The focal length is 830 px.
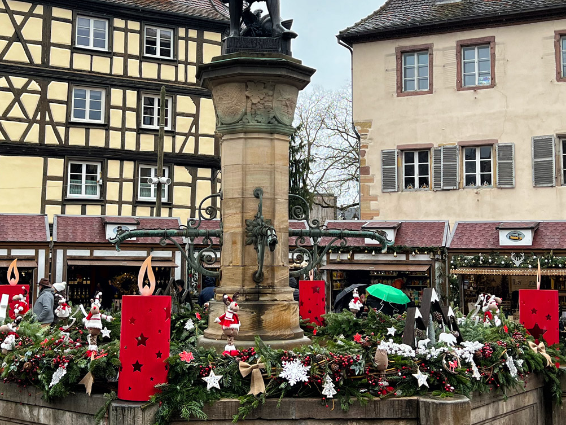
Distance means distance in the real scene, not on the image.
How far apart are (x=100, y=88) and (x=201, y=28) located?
4599 millimetres

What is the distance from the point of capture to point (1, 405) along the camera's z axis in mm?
6590

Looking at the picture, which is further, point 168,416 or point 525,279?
point 525,279

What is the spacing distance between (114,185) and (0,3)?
6953mm

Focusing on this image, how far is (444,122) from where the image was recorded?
24558 millimetres

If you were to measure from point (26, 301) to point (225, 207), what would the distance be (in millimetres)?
2171

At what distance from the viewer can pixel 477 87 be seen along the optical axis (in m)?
24.2

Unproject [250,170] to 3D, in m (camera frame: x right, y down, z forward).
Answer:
(-0.31, -0.40, 7.79)

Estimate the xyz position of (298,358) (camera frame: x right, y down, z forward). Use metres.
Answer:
(0.10, 1.03, 5.88)

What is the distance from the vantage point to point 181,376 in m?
5.75

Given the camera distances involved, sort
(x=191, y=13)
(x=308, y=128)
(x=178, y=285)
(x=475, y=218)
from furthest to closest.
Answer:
1. (x=308, y=128)
2. (x=191, y=13)
3. (x=475, y=218)
4. (x=178, y=285)

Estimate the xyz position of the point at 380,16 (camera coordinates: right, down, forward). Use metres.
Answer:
(3.07, -6.18, 25.95)

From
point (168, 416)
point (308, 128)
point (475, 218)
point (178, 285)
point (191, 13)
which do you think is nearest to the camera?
point (168, 416)

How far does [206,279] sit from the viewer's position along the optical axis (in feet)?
71.6

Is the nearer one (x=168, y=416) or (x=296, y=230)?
(x=168, y=416)

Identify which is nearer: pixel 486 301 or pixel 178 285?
pixel 486 301

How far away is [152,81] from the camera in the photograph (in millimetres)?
28661

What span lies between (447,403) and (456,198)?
1908 cm

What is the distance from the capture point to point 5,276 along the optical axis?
21.9 m

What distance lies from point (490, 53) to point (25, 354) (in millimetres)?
20336

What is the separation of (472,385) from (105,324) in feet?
10.8

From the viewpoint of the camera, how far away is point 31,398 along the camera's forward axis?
630cm

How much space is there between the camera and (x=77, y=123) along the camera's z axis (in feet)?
89.0
